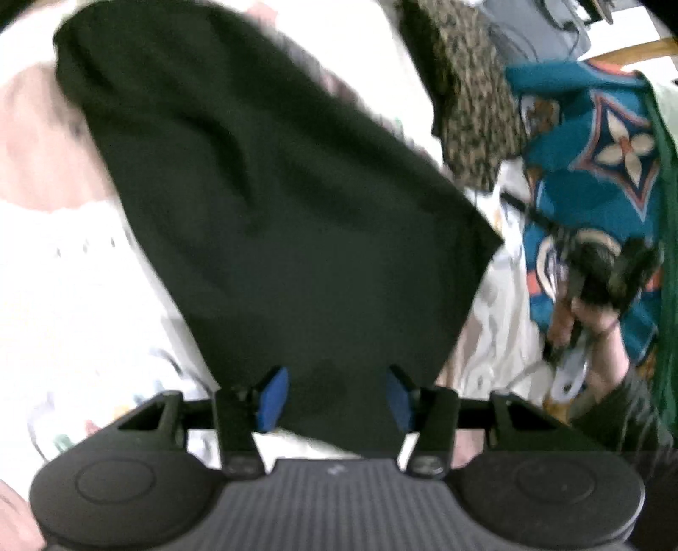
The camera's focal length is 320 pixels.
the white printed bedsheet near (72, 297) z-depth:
7.7 inches.
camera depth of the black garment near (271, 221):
9.6 inches.
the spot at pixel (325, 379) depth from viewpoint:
10.7 inches.
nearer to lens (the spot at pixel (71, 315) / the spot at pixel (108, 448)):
The spot at pixel (108, 448).
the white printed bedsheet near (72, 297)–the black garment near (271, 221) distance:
7.4 inches.
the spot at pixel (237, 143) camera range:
8.5 inches.
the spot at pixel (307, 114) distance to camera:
9.1 inches.
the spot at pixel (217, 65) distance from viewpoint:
7.9 inches.
